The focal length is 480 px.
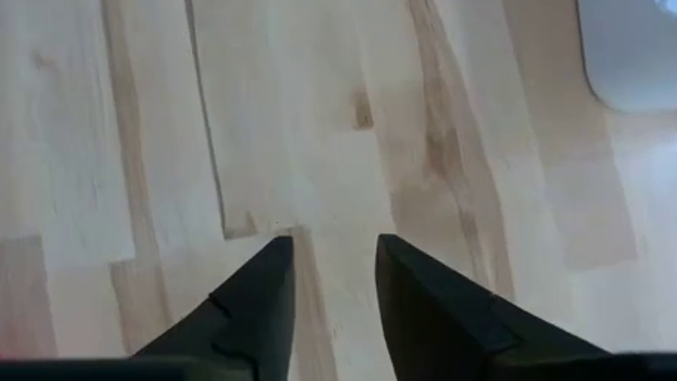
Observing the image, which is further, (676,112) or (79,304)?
(676,112)

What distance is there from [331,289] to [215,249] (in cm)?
6.2

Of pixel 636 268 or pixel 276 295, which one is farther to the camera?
pixel 636 268

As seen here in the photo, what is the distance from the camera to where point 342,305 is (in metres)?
0.25

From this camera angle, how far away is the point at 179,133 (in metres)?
0.24

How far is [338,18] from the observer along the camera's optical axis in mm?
261

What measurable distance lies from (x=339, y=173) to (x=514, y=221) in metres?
0.10

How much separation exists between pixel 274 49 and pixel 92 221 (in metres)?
0.13

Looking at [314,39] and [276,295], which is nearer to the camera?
[276,295]

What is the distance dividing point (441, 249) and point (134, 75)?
18.3 centimetres

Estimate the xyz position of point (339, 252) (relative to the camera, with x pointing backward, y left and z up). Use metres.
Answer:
(-0.249, 0.000, -0.031)

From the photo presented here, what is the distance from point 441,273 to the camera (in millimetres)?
86

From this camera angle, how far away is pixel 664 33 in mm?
229

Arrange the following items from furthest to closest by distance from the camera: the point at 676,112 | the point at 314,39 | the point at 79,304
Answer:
the point at 676,112
the point at 314,39
the point at 79,304

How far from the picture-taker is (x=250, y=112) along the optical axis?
9.79 inches

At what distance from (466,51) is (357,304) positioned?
0.15 meters

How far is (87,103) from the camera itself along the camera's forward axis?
235mm

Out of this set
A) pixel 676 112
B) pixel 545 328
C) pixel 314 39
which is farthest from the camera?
pixel 676 112

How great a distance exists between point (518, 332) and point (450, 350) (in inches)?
0.40

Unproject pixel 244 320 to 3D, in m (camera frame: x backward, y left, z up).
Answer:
(-0.067, 0.013, -0.018)

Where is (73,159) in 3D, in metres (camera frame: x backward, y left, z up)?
(-0.231, 0.132, 0.015)

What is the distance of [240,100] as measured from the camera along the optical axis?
0.25 meters

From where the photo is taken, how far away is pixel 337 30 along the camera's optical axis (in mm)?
261
